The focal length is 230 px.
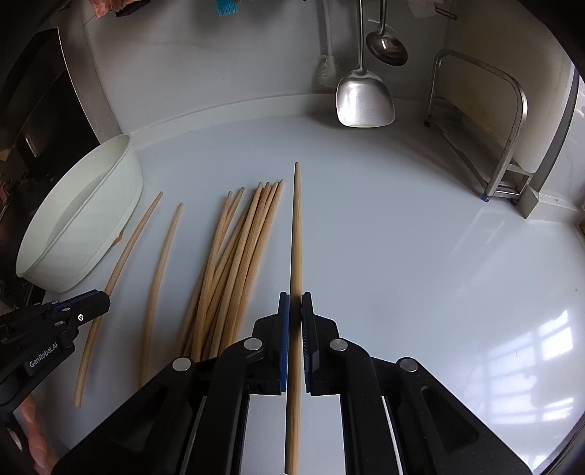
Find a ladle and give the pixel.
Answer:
[388, 47]

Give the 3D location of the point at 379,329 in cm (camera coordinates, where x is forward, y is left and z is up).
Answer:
(14.5, -6.1, -5.8)

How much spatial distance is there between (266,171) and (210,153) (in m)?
0.12

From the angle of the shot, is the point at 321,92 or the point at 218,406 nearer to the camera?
the point at 218,406

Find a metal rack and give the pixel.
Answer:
(504, 146)

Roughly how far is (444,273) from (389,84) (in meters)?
0.34

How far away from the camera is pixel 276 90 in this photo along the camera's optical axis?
332 mm

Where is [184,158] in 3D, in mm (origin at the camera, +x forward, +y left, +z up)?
(317, 181, 150)

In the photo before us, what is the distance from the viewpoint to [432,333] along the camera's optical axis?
0.14 m

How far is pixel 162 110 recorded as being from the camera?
1.116ft

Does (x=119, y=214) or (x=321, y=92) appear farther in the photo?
(x=321, y=92)

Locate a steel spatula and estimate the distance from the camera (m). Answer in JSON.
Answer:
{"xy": [366, 102], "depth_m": 0.268}

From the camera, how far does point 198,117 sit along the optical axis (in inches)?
14.18

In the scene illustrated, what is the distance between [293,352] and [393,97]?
432mm

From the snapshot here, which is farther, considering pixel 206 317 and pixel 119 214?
pixel 119 214

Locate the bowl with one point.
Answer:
(91, 248)

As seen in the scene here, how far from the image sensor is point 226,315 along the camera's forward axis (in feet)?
0.53

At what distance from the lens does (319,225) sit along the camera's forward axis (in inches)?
8.07

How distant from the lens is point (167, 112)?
1.141 ft

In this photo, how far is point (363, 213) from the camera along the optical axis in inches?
8.22

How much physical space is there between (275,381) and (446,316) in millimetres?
149
